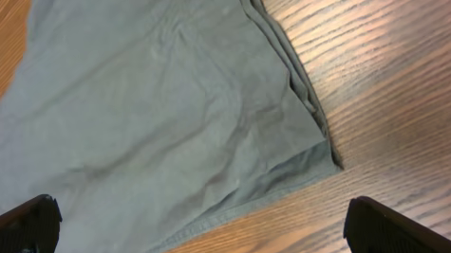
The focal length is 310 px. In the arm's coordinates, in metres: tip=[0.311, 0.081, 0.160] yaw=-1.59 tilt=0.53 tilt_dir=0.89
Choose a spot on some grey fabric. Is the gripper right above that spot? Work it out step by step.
Grey fabric: at (158, 123)
Going straight down, the gripper lands at: (292, 121)
Error right in the picture ≈ -0.130 m
Error up in the picture ≈ -0.013 m
Picture right, in the arm's axes = (cos(yaw), sin(yaw)) = (cos(-1.59), sin(-1.59)) = (-0.019, -1.000)
Picture up, in the arm's axes = (-sin(yaw), cos(yaw)) = (1.000, -0.019)
Move = error right · picture right + error up · picture up = -0.130 · (-0.019, -1.000) + (-0.013) · (1.000, -0.019) = (-0.011, 0.130) m
Goal = tip + move = (0.311, 0.081) + (-0.011, 0.130) = (0.300, 0.211) m
Length of the move = √((-0.011)² + 0.130²) = 0.130 m
Lined up (within 0.02 m)? 0.130 ≥ 0.02, so no
